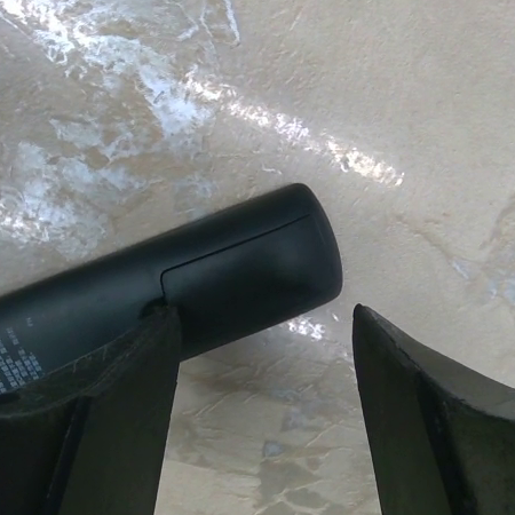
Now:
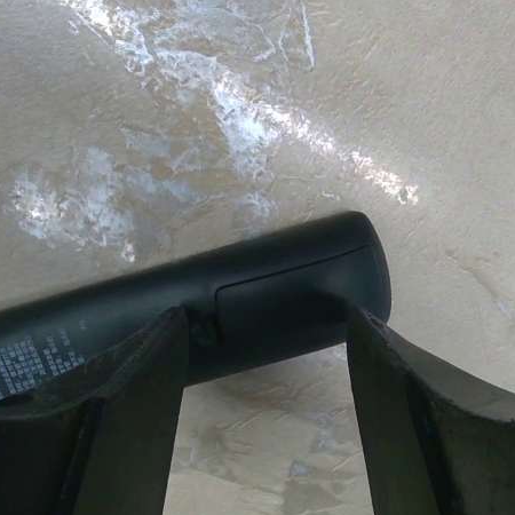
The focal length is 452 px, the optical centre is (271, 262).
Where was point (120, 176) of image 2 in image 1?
[55, 169]
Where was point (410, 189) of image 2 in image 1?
[351, 156]
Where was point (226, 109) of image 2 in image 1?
[155, 91]
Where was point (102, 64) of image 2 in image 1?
[22, 56]
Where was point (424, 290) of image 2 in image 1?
[377, 257]
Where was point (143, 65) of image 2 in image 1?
[65, 54]
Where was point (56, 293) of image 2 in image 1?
[3, 293]
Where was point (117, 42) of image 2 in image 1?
[35, 32]
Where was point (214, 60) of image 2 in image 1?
[137, 42]
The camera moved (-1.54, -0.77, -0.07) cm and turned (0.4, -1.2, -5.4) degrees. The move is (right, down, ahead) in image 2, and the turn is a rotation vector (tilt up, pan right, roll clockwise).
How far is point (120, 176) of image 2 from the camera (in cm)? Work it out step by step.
Match in image 1: (55, 169)
Lens distortion: small
With the camera's turn undone = (55, 169) rotated by (-0.4, 1.2, 5.4) degrees = (76, 154)
Parallax in x = 76 - 120 = -44 px
Pixels from centre = 76 - 271 = -195 px
Depth = (focal length · move right - pixels from centre · move ahead) / parallax = (452 · (-1.54) - (-195) · (-0.07)) / (-44) = (-696.08 - 13.65) / (-44) = -709.73 / (-44) = 16.1 cm
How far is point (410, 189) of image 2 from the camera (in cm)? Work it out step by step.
Match in image 1: (351, 156)
Lens distortion: small
With the camera's turn undone = (351, 156) rotated by (-0.4, 1.2, 5.4) degrees = (370, 167)
Parallax in x = 370 - 410 = -40 px
Pixels from centre = 370 - 271 = 99 px
Depth = (focal length · move right - pixels from centre · move ahead) / parallax = (452 · (-1.54) - 99 · (-0.07)) / (-40) = (-696.08 - (-6.93)) / (-40) = -689.15 / (-40) = 17.2 cm
